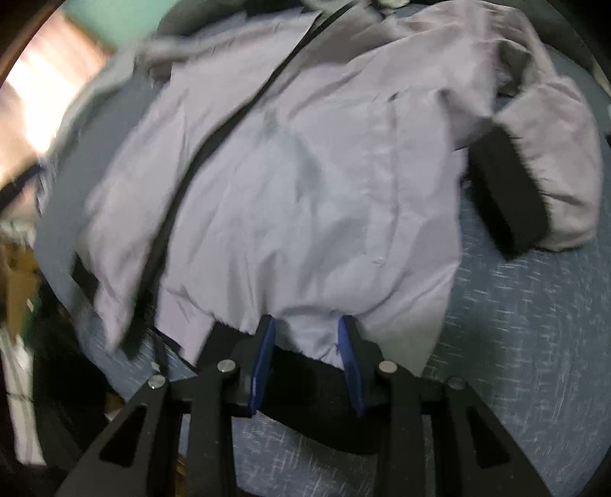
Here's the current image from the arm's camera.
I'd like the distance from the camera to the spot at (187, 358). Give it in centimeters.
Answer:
13.4 cm
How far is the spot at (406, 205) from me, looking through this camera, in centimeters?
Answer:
12.3 cm
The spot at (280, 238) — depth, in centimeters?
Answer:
13.4 cm
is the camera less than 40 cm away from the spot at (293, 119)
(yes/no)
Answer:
yes
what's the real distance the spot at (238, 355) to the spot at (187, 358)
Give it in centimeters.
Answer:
7.3 cm
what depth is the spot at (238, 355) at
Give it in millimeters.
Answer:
90 mm
